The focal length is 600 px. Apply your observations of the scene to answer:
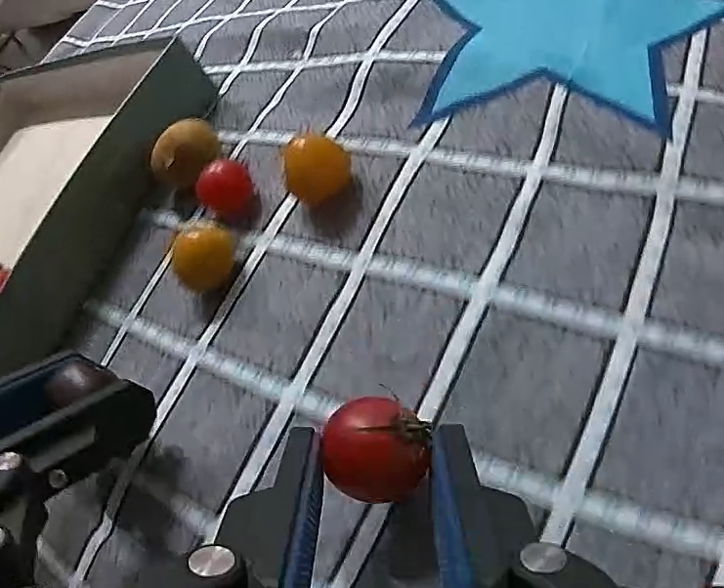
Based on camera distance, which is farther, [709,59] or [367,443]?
[709,59]

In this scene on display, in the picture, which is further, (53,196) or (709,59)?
(53,196)

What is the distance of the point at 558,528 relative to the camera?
11.7 centimetres

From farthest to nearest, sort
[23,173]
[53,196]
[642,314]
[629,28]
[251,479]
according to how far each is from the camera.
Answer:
[23,173] → [53,196] → [629,28] → [251,479] → [642,314]

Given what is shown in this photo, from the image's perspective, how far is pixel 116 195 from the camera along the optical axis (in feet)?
0.721

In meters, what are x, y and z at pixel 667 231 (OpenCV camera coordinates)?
(0.078, -0.016, 0.140)

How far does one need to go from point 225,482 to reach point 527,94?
0.150m

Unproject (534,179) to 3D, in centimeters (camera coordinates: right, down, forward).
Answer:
(4.9, -3.3, 16.5)

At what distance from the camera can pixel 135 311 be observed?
0.672 feet

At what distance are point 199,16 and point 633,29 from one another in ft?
0.806

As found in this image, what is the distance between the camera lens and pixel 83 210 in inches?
8.22

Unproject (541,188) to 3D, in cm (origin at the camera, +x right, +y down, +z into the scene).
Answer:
(5.0, -3.0, 16.2)

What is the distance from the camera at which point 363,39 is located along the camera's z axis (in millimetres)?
229

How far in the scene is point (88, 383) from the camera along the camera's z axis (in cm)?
15.6

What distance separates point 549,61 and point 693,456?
0.137 m

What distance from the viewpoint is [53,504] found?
176 millimetres

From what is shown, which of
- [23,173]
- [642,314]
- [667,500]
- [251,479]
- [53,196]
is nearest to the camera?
[667,500]

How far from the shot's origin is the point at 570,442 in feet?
0.411

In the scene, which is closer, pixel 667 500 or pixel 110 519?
pixel 667 500

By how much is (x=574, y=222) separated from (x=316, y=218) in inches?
3.20

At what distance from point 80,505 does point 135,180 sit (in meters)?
0.127

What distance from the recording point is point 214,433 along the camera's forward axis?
165 millimetres

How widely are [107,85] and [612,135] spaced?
24.5 centimetres
